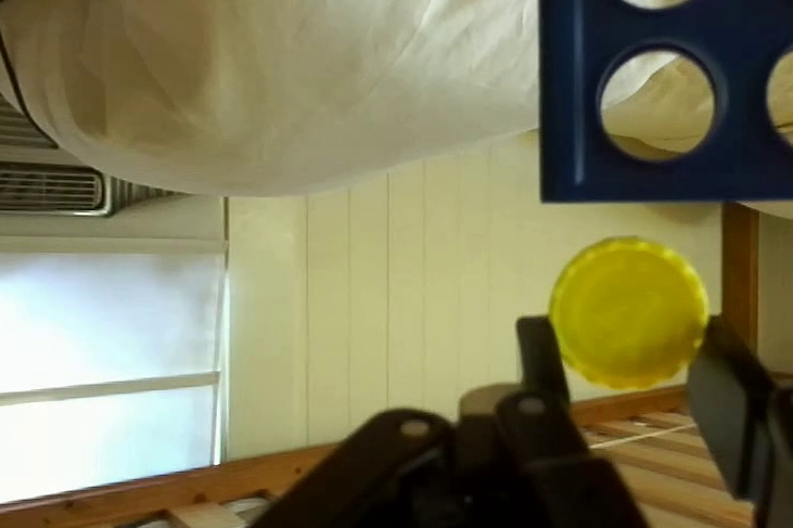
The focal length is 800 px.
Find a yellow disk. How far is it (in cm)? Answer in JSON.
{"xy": [628, 301], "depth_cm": 16.2}
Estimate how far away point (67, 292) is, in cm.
107.0
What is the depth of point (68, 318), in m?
1.072
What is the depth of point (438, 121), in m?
0.508
